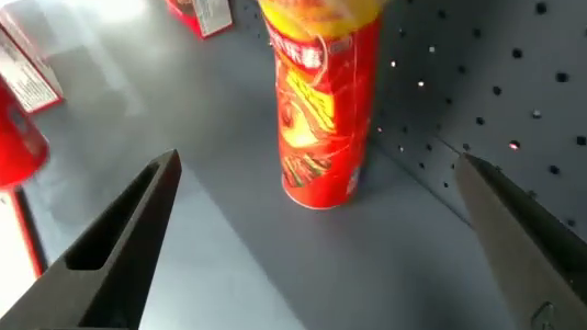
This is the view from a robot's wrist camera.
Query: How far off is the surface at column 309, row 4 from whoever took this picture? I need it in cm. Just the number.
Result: 16.1
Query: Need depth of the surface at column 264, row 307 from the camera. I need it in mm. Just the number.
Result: 264
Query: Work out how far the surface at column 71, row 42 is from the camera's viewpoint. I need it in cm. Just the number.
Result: 46.8
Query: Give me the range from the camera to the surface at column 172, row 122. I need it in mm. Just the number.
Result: 377
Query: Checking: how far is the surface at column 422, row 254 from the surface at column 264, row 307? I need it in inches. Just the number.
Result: 5.1
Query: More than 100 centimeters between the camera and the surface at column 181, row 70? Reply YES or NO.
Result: NO
